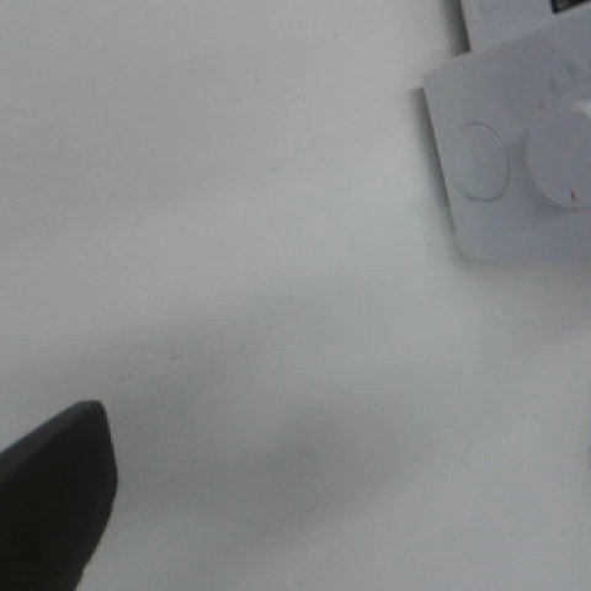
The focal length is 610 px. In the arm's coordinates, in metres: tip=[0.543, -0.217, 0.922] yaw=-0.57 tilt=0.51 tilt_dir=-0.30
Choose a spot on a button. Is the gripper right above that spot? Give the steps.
Button: at (483, 161)
Going straight down, the gripper lands at: (160, 287)
Error right in the picture: about 0.136 m
Error up in the picture: about 0.051 m
Picture right, in the arm's axes = (cos(yaw), sin(yaw)) = (cos(-0.57), sin(-0.57)) = (0.842, -0.540)
Picture up, in the arm's axes = (-sin(yaw), cos(yaw)) = (0.540, 0.842)
Move = error right * picture right + error up * picture up = 0.136 * (0.842, -0.540) + 0.051 * (0.540, 0.842) = (0.142, -0.030) m
Goal = tip + move = (0.543, -0.217) + (0.142, -0.030) = (0.685, -0.247) m
Length of the move = sqrt(0.142^2 + (-0.030)^2) = 0.145 m
Lined up (within 0.02 m)? 0.145 >= 0.02, so no
